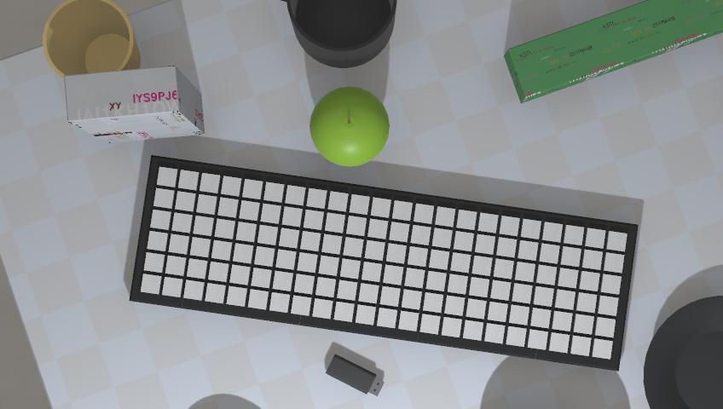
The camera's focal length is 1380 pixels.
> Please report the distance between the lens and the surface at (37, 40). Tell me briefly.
From the viewpoint of this photo, the surface at (37, 40) is 1.99 m away.
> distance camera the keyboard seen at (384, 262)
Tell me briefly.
In camera coordinates, the keyboard seen at (384, 262) has a depth of 1.21 m.
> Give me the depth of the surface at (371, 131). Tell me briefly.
Along the camera's viewing axis, the surface at (371, 131) is 1.18 m out.
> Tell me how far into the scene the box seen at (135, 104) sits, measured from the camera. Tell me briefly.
The box seen at (135, 104) is at a depth of 1.06 m.
